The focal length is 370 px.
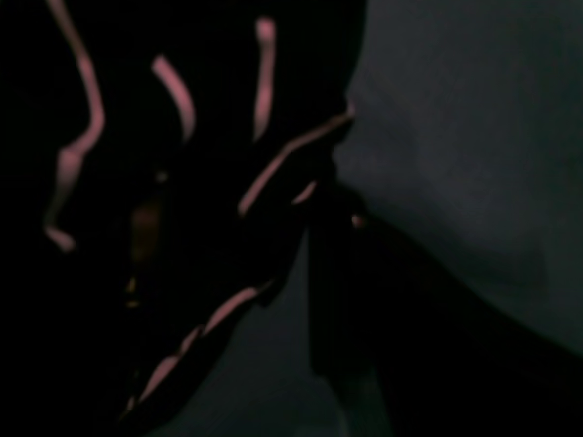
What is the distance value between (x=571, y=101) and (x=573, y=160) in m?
0.017

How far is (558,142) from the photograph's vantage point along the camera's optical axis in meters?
0.110

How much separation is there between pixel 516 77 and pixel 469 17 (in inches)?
0.85

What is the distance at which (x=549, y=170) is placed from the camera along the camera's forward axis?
0.109 metres

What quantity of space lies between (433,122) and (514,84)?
0.027 metres

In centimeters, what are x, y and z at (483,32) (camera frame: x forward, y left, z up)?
(11.2, -5.4, 5.3)

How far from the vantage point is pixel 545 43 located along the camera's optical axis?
11.3 cm

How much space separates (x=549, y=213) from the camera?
107mm

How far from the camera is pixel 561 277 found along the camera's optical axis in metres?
0.105

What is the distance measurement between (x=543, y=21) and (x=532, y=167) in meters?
0.043

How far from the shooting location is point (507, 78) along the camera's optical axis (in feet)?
0.363

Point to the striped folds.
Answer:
(74, 149)

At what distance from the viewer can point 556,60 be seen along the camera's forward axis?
11.2 centimetres

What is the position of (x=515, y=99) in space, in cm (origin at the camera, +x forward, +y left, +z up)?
(11.0, -6.1, 3.3)

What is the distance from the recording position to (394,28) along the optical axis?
0.109 m
